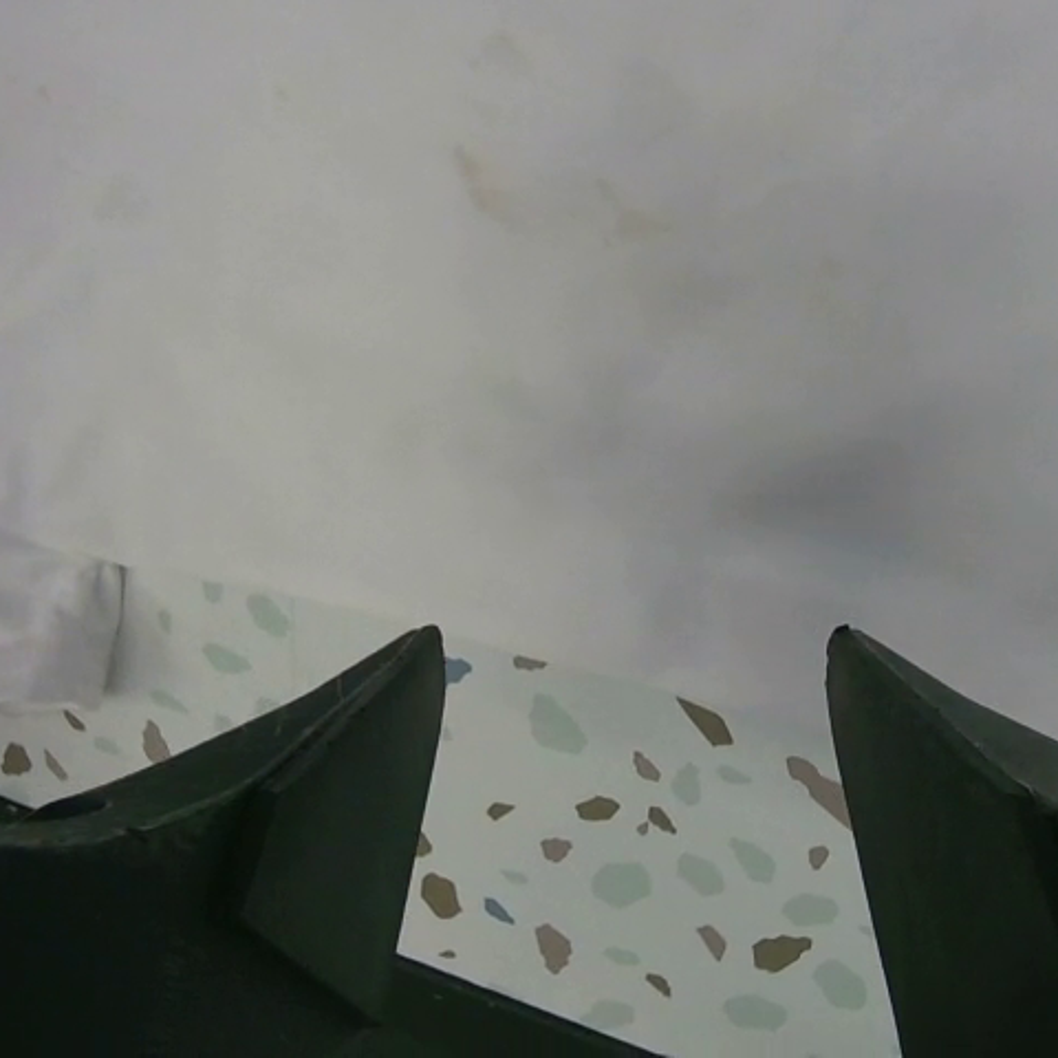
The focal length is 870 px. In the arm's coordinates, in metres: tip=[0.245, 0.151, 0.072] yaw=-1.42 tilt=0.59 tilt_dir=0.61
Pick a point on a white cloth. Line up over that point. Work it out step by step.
White cloth: at (18, 618)
Spot straight below the gripper: (712, 528)
Gap right in the picture ≈ -0.237 m
Gap up in the picture ≈ -0.055 m
Picture right, in the arm's axes = (cos(yaw), sin(yaw)) = (cos(-1.42), sin(-1.42)) = (0.150, -0.989)
Picture up, in the arm's axes = (-sin(yaw), cos(yaw)) = (0.989, 0.150)
Move = gap right * picture right + gap up * picture up = -0.237 * (0.150, -0.989) + (-0.055) * (0.989, 0.150) = (-0.090, 0.226) m
Target = tip + move = (0.245, 0.151) + (-0.090, 0.226) = (0.155, 0.377) m
Distance to move = sqrt((-0.090)^2 + 0.226^2) = 0.243 m
Lined up before the move (within 0.02 m)? 0.243 >= 0.02, so no
